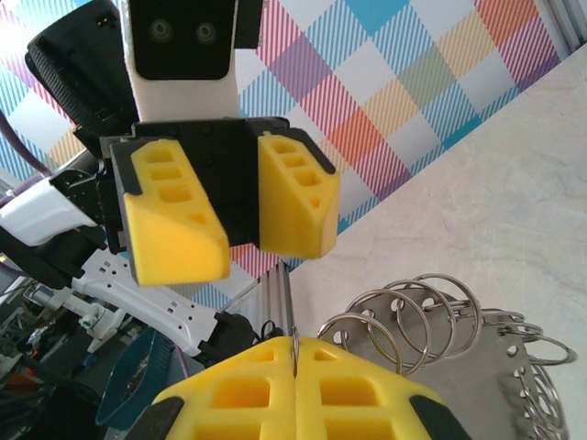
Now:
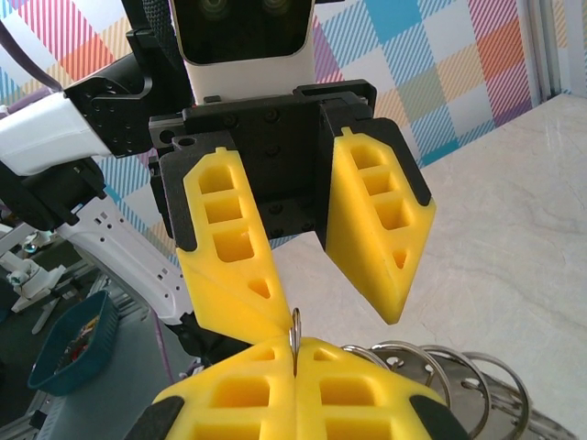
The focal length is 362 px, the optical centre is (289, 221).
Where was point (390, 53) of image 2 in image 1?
[382, 43]
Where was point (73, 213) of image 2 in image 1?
[82, 263]
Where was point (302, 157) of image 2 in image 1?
moved
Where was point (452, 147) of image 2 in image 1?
[473, 124]
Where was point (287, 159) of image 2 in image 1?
moved
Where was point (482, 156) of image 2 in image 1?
[505, 128]
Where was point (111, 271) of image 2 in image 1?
[130, 311]
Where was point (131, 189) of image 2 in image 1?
hidden
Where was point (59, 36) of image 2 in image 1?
hidden
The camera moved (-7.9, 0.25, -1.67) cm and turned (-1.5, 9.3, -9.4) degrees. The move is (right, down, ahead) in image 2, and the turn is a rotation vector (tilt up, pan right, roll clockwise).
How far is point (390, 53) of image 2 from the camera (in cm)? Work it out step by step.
In image 1: (382, 43)
Lens distortion: small
With the camera's turn undone = (382, 43) rotated by (1.5, -9.3, 9.4) degrees = (350, 50)
Parallax in x = 350 - 390 = -40 px
Pixels from centre = 350 - 289 = 61 px
Depth = (focal length * move right - pixels from centre * move ahead) / parallax = (362 * (-7.9) - 61 * (-1.67)) / (-40) = (-2859.8 - (-101.87)) / (-40) = -2757.93 / (-40) = 68.9 cm
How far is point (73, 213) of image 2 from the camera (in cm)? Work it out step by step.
In image 1: (82, 263)
Lens distortion: small
With the camera's turn undone = (82, 263) rotated by (1.5, -9.3, 9.4) degrees = (-8, 214)
Parallax in x = -8 - 73 = -81 px
Pixels from centre = -8 - 289 = -297 px
Depth = (focal length * move right - pixels from centre * move ahead) / parallax = (362 * (-7.9) - (-297) * (-1.67)) / (-81) = (-2859.8 - 495.99) / (-81) = -3355.79 / (-81) = 41.4 cm
